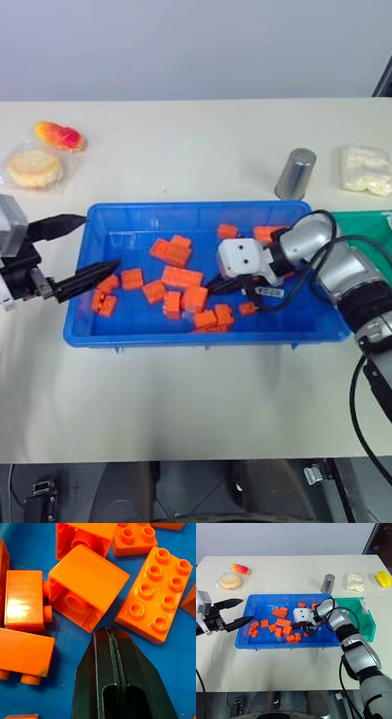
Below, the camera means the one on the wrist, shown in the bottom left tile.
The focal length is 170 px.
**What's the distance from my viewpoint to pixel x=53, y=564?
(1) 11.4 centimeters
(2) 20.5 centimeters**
(1) 11.4 centimeters

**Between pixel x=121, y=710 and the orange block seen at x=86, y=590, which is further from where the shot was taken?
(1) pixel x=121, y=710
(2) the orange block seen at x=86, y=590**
(2) the orange block seen at x=86, y=590

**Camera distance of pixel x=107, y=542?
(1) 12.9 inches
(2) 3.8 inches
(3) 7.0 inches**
(2) 3.8 inches

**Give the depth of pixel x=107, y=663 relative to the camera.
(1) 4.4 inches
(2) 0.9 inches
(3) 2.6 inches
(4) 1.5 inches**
(3) 2.6 inches

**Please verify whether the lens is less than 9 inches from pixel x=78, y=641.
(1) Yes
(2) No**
(1) Yes

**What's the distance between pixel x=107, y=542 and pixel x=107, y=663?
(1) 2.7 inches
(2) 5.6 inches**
(1) 2.7 inches

